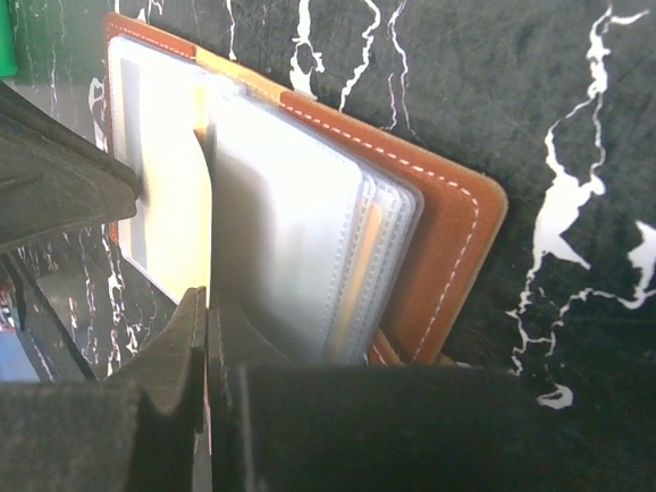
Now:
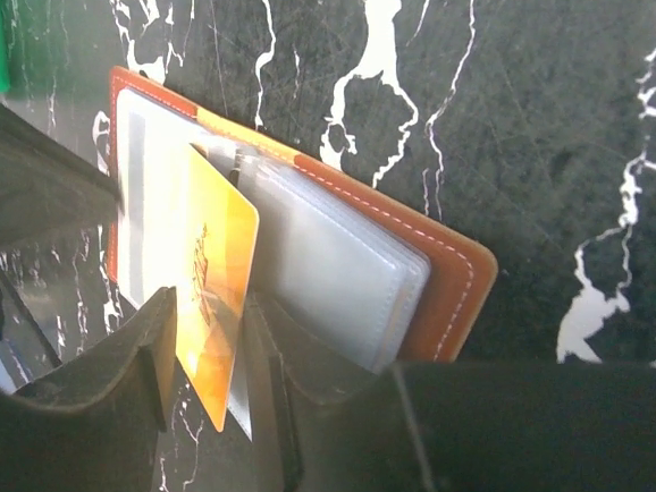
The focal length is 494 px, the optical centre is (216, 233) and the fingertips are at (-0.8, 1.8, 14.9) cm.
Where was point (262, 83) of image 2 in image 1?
[233, 15]
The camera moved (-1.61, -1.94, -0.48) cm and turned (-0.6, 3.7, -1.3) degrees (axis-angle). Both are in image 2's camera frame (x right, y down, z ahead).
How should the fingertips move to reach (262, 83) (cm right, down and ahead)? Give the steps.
Match in image 1: (233, 15)
Lens distortion: small
Without the rotation = (233, 15) rotated by (0.6, -3.7, 1.3) degrees = (206, 9)
Disparity in y = 9 - 83 = -74 px
Pixels from centre = 9 - 233 = -224 px
Depth = (focal length × move down - pixels from centre × move ahead) / disparity = (494 × (-1.94) - (-224) × (-0.48)) / (-74) = (-958.36 - 107.52) / (-74) = -1065.88 / (-74) = 14.4 cm
Right of the camera = (x - centre x) × depth / focal length = (262 - 216) × 14.4 / 494 = 1.3 cm
Down from the camera = (y - centre y) × depth / focal length = (83 - 233) × 14.4 / 494 = -4.4 cm
Offset = (right, down, depth) - fingertips = (1.3, -4.4, 14.4) - (-0.8, 1.8, 14.9) = (2.1, -6.2, -0.5) cm
Between the fingers? no
